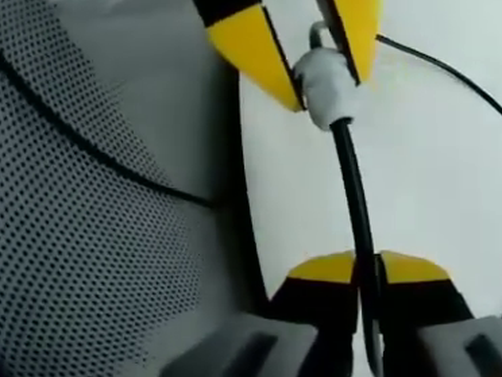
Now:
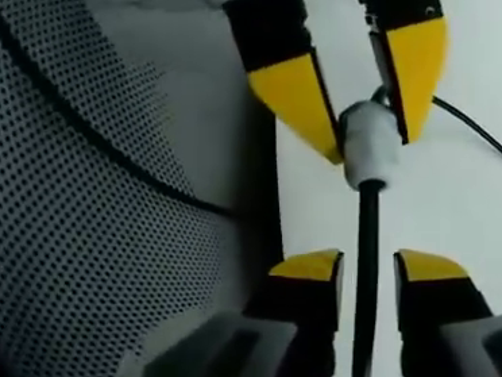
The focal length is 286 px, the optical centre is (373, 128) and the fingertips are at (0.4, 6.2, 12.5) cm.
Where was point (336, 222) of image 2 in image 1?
[304, 193]
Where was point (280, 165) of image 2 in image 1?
[244, 140]
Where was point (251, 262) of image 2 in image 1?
[230, 248]
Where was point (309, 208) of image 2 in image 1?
[277, 182]
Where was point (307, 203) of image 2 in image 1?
[274, 176]
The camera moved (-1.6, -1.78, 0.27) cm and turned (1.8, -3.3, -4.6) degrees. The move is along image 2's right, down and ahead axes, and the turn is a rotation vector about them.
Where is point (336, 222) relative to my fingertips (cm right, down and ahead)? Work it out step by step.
Same point in image 1: (304, 193)
Lens distortion: too large to triangulate
Depth ~ 20.2 cm
Right of the camera ~ -2.7 cm
Down from the camera ~ 6.9 cm
Offset = (right, down, depth) - fingertips = (-2.7, 6.9, 20.2) - (0.4, 6.2, 12.5) = (-3.1, 0.7, 7.7) cm
Is that point where the fingertips would close? no
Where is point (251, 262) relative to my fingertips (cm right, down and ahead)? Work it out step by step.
Same point in image 1: (230, 248)
Lens distortion: too large to triangulate
Depth ~ 17.8 cm
Right of the camera ~ -8.9 cm
Down from the camera ~ 9.8 cm
Offset = (right, down, depth) - fingertips = (-8.9, 9.8, 17.8) - (0.4, 6.2, 12.5) = (-9.3, 3.6, 5.3) cm
Is that point where the fingertips would close? no
